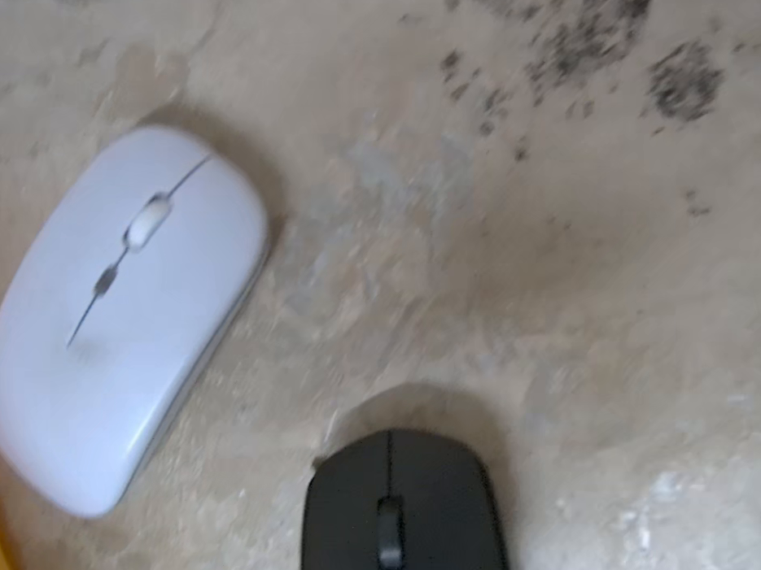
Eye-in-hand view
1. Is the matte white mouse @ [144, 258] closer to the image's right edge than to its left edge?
no
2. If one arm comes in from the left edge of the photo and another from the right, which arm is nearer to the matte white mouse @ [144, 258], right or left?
left
